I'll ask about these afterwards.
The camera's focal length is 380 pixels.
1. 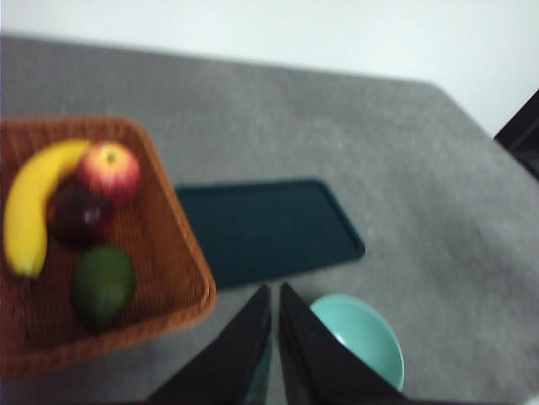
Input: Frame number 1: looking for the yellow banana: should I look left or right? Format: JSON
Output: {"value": "left"}
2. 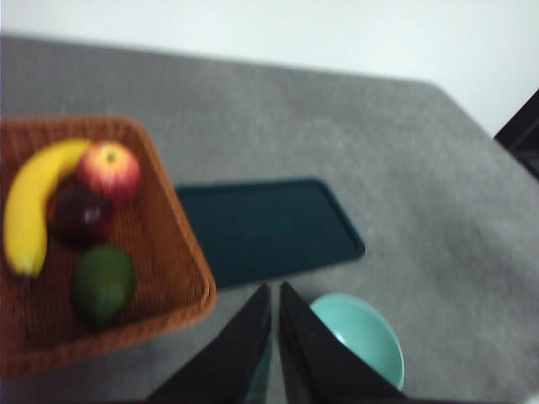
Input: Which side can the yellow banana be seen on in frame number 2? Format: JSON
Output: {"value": "left"}
